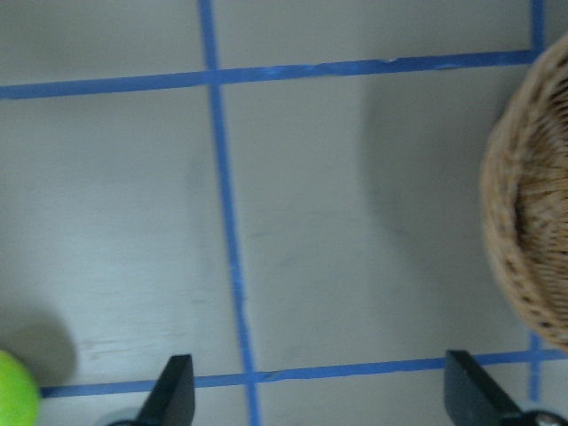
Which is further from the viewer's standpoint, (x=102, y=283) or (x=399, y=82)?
(x=102, y=283)

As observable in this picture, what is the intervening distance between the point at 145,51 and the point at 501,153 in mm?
242

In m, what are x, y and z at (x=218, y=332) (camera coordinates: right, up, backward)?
(-0.053, -0.095, -0.328)

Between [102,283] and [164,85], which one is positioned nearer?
[164,85]

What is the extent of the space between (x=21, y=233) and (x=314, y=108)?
0.784 feet

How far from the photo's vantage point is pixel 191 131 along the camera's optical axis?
300 millimetres

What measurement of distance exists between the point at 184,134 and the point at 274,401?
0.23m

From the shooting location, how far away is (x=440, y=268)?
322 millimetres

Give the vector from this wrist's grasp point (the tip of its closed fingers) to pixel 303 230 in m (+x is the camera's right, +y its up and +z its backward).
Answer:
(0.002, 0.044, -0.154)

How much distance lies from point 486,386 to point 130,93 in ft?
0.91

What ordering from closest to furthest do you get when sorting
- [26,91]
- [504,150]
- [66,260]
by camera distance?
[504,150]
[26,91]
[66,260]

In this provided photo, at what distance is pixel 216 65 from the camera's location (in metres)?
0.29

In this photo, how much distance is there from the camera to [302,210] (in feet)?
1.02

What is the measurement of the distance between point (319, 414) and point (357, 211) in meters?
0.17

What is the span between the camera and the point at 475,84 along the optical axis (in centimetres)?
29.7

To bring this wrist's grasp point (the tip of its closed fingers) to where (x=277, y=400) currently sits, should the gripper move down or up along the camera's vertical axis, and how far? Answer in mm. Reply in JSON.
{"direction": "down", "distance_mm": 97}

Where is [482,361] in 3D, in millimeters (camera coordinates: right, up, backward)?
(161, -122, -338)

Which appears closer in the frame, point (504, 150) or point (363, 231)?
point (504, 150)

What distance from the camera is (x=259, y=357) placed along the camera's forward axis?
333 mm

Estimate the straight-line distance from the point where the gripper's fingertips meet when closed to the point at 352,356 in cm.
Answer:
18.9

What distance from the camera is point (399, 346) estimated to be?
1.095 feet

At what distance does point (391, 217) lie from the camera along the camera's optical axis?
12.36 inches

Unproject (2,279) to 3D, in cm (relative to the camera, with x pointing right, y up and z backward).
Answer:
(-21.9, -5.1, -31.7)

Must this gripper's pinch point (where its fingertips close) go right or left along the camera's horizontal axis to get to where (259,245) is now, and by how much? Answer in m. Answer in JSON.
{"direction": "left", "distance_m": 0.032}

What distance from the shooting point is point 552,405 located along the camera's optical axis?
0.35 metres

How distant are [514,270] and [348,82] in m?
0.17

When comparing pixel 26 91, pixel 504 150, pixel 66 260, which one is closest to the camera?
pixel 504 150
